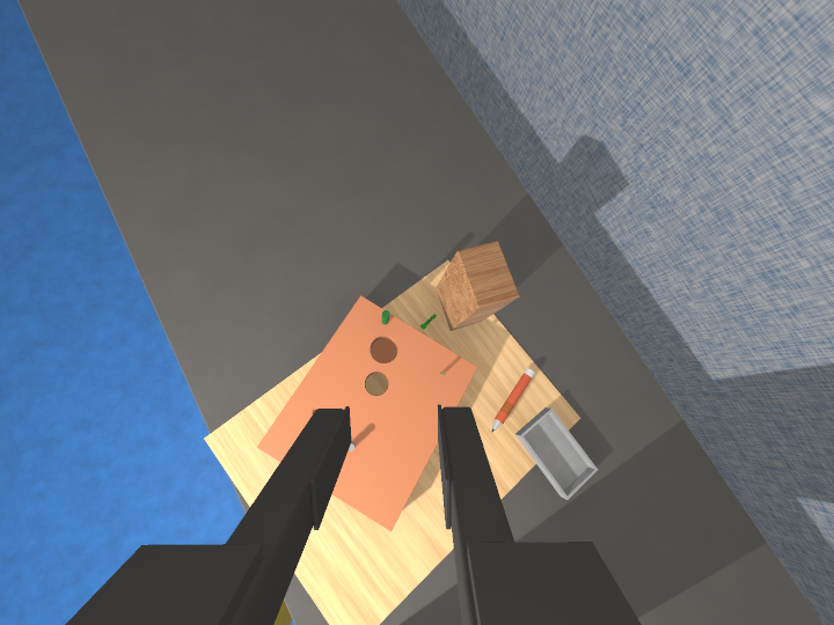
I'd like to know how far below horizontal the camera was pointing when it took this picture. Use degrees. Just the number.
75
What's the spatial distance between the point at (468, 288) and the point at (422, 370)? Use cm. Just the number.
12.9
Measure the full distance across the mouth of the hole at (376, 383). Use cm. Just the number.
3.0
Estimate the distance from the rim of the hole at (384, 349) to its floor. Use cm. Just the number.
2.4
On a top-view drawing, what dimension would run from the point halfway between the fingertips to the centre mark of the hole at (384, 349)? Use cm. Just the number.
6.2
